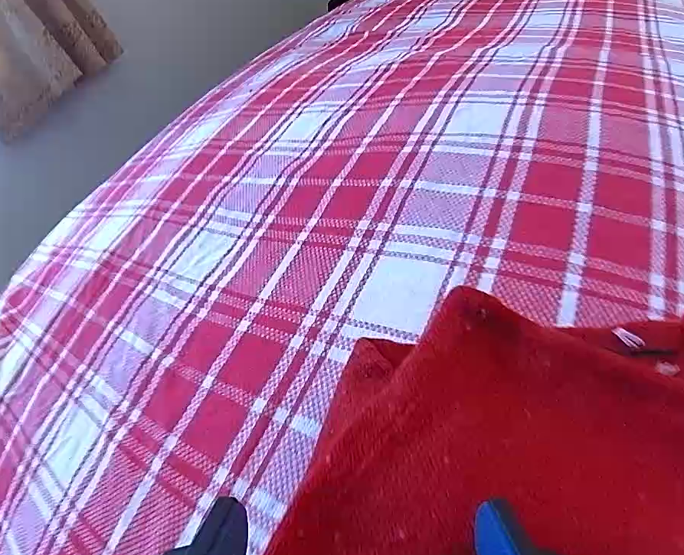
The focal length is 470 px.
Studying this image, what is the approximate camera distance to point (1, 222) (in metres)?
1.066

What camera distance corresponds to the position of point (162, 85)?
4.386 feet

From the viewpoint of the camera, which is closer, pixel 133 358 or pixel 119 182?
pixel 133 358

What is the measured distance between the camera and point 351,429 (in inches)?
5.88

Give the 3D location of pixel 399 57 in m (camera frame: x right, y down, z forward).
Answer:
(0.060, -0.251, 0.486)

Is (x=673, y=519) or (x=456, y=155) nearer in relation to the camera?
(x=673, y=519)

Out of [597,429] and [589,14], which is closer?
[597,429]

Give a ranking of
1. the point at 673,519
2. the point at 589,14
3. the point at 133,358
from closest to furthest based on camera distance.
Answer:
the point at 673,519 → the point at 133,358 → the point at 589,14

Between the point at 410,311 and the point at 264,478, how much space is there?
0.102 meters

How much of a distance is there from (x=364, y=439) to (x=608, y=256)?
0.148m

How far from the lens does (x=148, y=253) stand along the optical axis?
36.8 centimetres

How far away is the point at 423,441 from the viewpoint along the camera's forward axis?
0.142 meters

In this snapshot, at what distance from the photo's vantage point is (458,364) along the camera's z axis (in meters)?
0.162

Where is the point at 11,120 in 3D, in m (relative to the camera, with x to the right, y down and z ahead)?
(-0.880, -0.484, 1.000)

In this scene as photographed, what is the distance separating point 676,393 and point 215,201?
352mm

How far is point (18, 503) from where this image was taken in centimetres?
23.1

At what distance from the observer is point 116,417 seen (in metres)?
0.249

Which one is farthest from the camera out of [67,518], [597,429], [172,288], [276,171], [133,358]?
[276,171]

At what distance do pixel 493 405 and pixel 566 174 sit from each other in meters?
0.164

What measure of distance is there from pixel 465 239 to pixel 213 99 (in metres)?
0.509

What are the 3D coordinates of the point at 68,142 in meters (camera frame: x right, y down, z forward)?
(-0.773, -0.429, 1.158)

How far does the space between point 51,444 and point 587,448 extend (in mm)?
306

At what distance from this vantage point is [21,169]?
1079 millimetres
